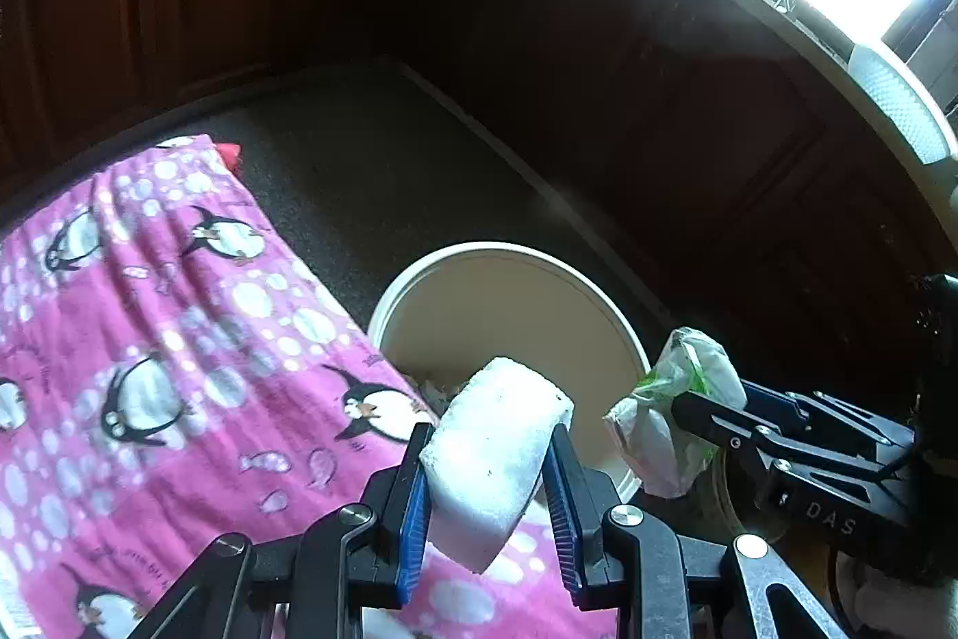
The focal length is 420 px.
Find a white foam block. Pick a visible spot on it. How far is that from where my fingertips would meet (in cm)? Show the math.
Where the fingertips would meet: at (489, 448), depth ≈ 13.1 cm
White foam block: at (485, 453), depth ≈ 10.7 cm
Ahead = object depth - fingertip depth = 10.7 - 13.1 = -2.4 cm
Right of the fingertips ≈ -0.1 cm
Down from the fingertips ≈ -0.5 cm
Straight-line distance = √(ahead² + right² + down²) = √((-2.4)² + (-0.1)² + (-0.5)²) = 2.5 cm
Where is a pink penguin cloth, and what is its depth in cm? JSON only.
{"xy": [157, 381], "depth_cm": 16.1}
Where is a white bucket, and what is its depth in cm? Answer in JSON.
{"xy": [469, 305], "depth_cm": 44.1}
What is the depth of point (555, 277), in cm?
41.6
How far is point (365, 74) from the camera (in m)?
1.209
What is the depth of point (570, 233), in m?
1.126
